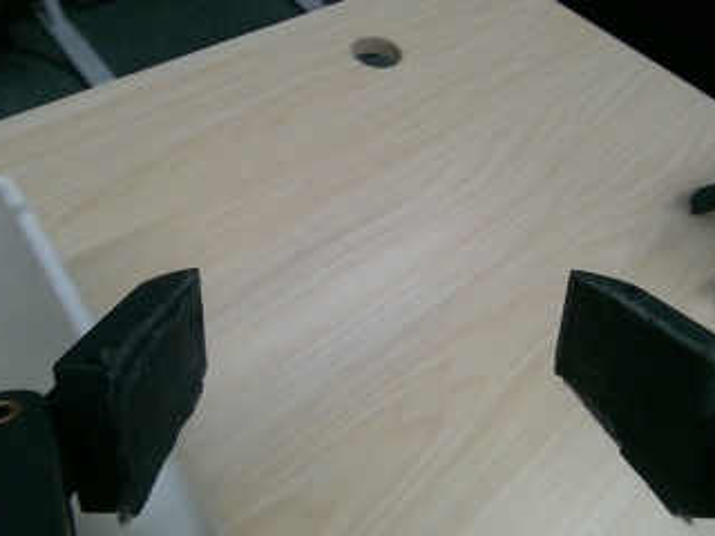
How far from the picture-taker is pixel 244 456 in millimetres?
255

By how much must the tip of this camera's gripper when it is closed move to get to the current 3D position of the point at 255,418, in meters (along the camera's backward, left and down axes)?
(-0.153, 0.062, 0.076)

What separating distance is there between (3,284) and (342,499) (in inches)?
7.40

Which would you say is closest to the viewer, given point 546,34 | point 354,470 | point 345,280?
point 354,470

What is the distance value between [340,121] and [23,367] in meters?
0.285

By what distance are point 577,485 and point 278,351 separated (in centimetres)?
18.6

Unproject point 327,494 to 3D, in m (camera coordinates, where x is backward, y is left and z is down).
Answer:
(-0.252, 0.016, 0.119)

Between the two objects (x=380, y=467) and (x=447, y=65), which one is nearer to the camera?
(x=380, y=467)

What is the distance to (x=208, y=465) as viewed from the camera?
0.822 feet

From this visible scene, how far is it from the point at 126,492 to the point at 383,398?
0.751 ft

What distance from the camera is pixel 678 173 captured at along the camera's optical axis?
1.413ft

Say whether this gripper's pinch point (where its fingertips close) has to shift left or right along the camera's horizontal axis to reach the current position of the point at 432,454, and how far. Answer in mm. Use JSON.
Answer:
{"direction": "right", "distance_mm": 36}

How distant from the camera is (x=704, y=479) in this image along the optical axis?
0.224 feet

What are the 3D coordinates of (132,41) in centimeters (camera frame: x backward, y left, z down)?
(-145.7, 69.1, -69.7)

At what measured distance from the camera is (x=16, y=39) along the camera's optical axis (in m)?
1.386

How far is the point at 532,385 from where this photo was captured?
11.91 inches

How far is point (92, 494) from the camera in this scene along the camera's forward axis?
6.4 cm

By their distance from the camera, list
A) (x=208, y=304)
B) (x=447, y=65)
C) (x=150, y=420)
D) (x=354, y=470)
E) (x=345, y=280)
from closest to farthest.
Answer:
(x=150, y=420)
(x=354, y=470)
(x=208, y=304)
(x=345, y=280)
(x=447, y=65)

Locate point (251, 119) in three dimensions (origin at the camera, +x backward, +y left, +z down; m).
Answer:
(-0.389, 0.086, -0.120)

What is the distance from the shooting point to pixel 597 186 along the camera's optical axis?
0.409 m

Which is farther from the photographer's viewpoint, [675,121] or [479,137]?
[675,121]

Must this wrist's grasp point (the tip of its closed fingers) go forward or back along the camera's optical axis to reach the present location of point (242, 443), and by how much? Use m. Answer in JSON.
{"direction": "forward", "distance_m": 0.145}

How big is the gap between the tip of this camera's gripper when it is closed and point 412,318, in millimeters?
204

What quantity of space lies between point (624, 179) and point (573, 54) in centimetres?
16.7

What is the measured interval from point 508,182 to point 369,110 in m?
0.130

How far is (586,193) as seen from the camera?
1.320ft

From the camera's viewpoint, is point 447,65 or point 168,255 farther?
point 447,65
